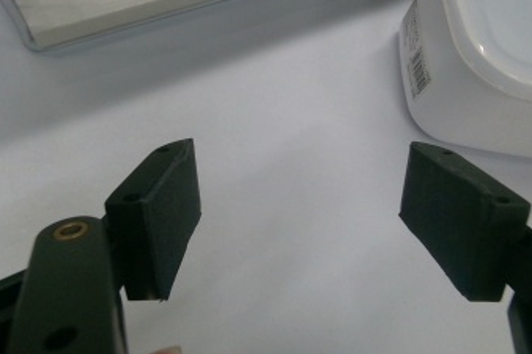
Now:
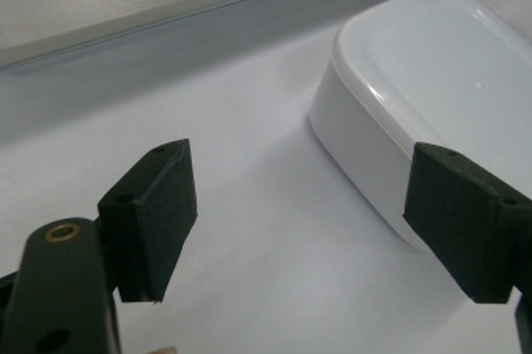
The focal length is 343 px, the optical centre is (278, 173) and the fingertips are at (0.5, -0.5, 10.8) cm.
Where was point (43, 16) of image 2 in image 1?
out of view
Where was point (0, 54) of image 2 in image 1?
[42, 35]
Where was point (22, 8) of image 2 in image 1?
out of view
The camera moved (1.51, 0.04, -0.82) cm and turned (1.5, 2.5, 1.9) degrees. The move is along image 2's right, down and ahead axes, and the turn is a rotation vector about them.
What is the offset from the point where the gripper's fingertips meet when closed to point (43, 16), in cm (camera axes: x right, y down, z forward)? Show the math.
Same point in image 1: out of view, so can't triangulate
Estimated depth ~ 18.5 cm
Right of the camera ~ -12.9 cm
Down from the camera ~ -8.6 cm
From the fingertips = (right, down, depth) - fingertips = (-12.9, -8.6, 18.5) - (0.5, -0.5, 10.8) = (-13.4, -8.1, 7.7) cm
Between the fingers? no
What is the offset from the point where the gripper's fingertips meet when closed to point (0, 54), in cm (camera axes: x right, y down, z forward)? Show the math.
Same point in image 1: (42, 35)
Lens distortion: small
With the camera's turn undone = (42, 35) rotated by (-1.5, -2.5, -1.9) degrees = (17, 49)
Parallax in x = 17 - 0 = 17 px
Pixels from centre = 17 - 278 = -261 px
Depth = (focal length * move right - pixels from centre * move ahead) / parallax = (343 * 1.51 - (-261) * (-0.82)) / 17 = (517.93 - 214.02) / 17 = 303.91 / 17 = 17.9 cm
Right of the camera ~ -14.7 cm
Down from the camera ~ -6.3 cm
From the fingertips = (right, down, depth) - fingertips = (-14.7, -6.3, 17.9) - (0.5, -0.5, 10.8) = (-15.2, -5.8, 7.1) cm
Between the fingers? no
